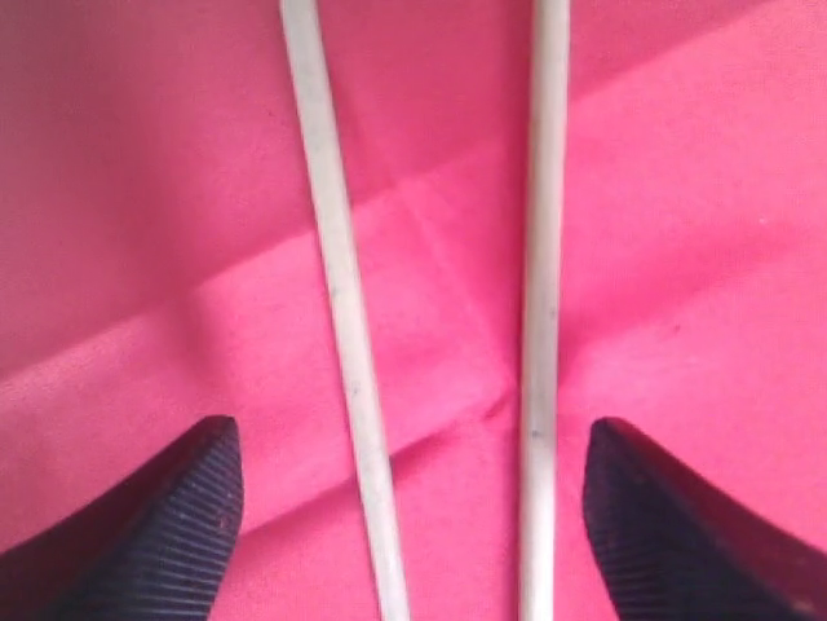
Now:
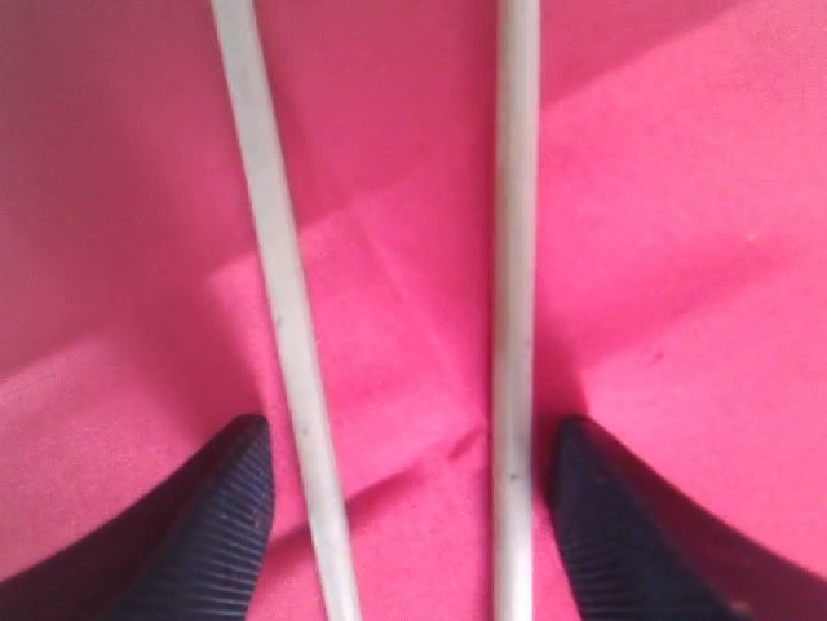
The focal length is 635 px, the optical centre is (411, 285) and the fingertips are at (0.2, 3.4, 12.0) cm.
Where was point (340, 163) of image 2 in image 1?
[390, 148]
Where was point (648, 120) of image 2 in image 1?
[669, 114]
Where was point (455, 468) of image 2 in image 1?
[488, 428]
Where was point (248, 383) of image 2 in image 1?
[301, 348]
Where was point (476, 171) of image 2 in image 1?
[511, 157]
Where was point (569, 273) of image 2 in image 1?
[594, 251]
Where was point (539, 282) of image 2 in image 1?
[565, 260]
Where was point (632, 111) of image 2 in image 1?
[655, 106]
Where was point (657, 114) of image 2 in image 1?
[677, 108]
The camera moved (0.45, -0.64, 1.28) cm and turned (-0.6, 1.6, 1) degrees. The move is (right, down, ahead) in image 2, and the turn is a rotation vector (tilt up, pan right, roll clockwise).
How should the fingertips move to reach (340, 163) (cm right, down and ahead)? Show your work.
Match in image 1: (390, 148)
Lens distortion: small
Corrected for the turn = (390, 148) rotated by (0.6, -1.6, -1) degrees = (370, 141)
Parallax in x = 370 − 340 = 30 px
Pixels from centre = 370 − 411 = -41 px
Depth = (focal length × move right − pixels from centre × move ahead) / parallax = (635 × 0.45 − (-41) × 1.28) / 30 = (285.75 − (-52.48)) / 30 = 338.23 / 30 = 11.3 cm
Right of the camera = (x − centre x) × depth / focal length = (340 − 411) × 11.3 / 635 = -1.3 cm
Down from the camera = (y − centre y) × depth / focal length = (163 − 285) × 11.3 / 635 = -2.2 cm
From the fingertips = (right, down, depth) − fingertips = (-1.3, -2.2, 11.3) − (0.2, 3.4, 12.0) = (-1.5, -5.6, -0.7) cm
Between the fingers? no
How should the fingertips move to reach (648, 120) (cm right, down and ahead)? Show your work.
Match in image 1: (669, 114)
Lens distortion: small
Corrected for the turn = (669, 114) rotated by (0.6, -1.6, -1) degrees = (646, 104)
Parallax in y = 104 − 120 = -16 px
Pixels from centre = 104 − 285 = -181 px
Depth = (focal length × move down − pixels from centre × move ahead) / parallax = (635 × (-0.64) − (-181) × 1.28) / (-16) = (-406.4 − (-231.68)) / (-16) = -174.72 / (-16) = 10.9 cm
Right of the camera = (x − centre x) × depth / focal length = (648 − 411) × 10.9 / 635 = 4.1 cm
Down from the camera = (y − centre y) × depth / focal length = (120 − 285) × 10.9 / 635 = -2.8 cm
From the fingertips = (right, down, depth) − fingertips = (4.1, -2.8, 10.9) − (0.2, 3.4, 12.0) = (3.9, -6.2, -1.1) cm
Between the fingers? no
